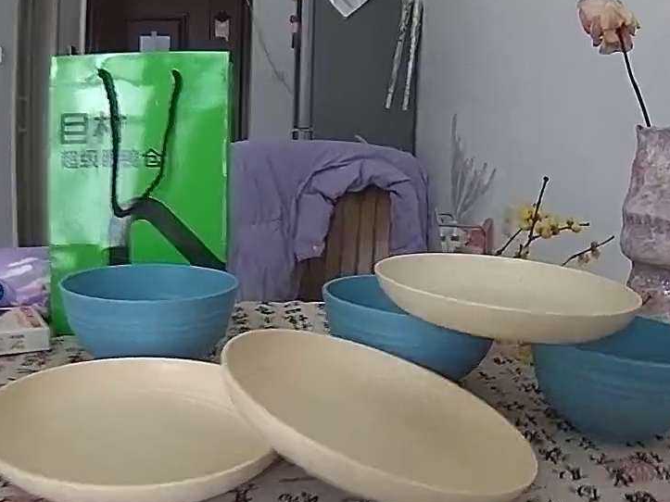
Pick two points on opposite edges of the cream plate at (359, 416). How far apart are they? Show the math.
True span ~ 18.0 cm
Edges: (221, 359), (524, 490)
Apparent span = sqrt((524 - 221)**2 + (490 - 359)**2) = 330 px
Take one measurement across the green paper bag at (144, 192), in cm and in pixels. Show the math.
True span ~ 16.4 cm
Edges: (48, 192), (226, 192)
Apparent span = 226 - 48 = 178 px
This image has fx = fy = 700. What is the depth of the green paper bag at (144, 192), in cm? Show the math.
Depth = focal length * true span / apparent span = 700 * 16.4 / 178 = 64.5 cm
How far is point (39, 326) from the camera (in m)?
0.587
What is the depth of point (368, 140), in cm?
304.0
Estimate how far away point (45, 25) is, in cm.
373.2
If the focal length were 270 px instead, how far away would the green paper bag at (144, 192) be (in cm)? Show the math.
Depth = focal length * true span / apparent span = 270 * 16.4 / 178 = 24.9 cm
